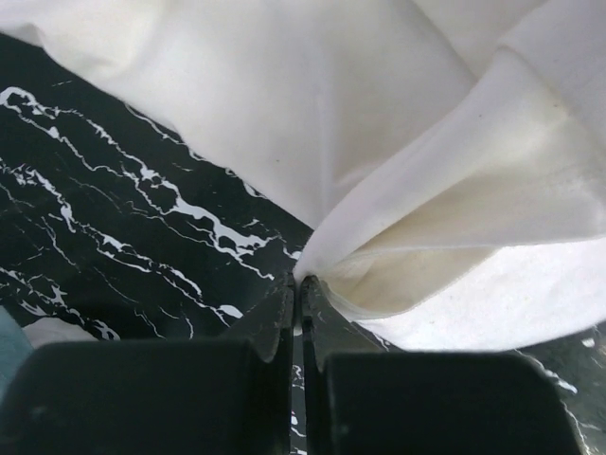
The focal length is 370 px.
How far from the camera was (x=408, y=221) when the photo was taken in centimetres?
13.8

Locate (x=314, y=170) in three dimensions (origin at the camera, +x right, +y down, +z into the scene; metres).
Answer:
(0.005, -0.028, 0.169)

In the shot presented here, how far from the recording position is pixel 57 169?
0.25 metres

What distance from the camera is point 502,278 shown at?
157mm

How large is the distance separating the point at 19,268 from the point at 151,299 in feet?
0.41

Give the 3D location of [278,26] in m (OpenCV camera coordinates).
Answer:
(-0.010, -0.082, 0.147)

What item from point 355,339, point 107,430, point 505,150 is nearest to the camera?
point 107,430

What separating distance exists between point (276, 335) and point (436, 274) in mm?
89

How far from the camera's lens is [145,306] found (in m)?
0.28

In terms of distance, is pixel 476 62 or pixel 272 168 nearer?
pixel 476 62

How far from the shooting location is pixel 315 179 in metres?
0.17

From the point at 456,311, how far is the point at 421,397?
15.1 cm

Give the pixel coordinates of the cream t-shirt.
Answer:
(312, 124)

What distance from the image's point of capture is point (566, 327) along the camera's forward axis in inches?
6.60

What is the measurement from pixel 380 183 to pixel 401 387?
4.22 inches

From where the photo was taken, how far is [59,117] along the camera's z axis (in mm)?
229

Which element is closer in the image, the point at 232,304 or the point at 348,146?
the point at 348,146

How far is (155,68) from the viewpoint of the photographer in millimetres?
164
